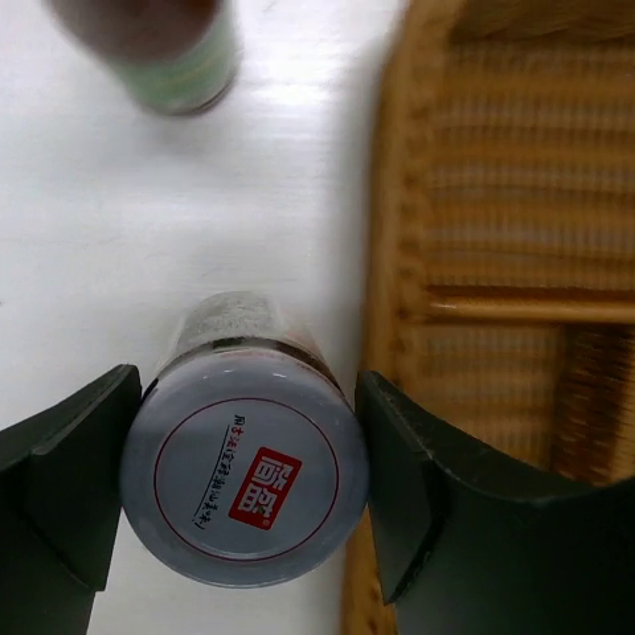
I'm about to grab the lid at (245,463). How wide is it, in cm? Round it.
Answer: 6 cm.
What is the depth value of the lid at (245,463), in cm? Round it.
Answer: 12 cm.
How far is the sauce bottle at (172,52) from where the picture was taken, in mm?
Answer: 141 mm.
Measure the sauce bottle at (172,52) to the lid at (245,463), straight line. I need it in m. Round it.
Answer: 0.11 m.
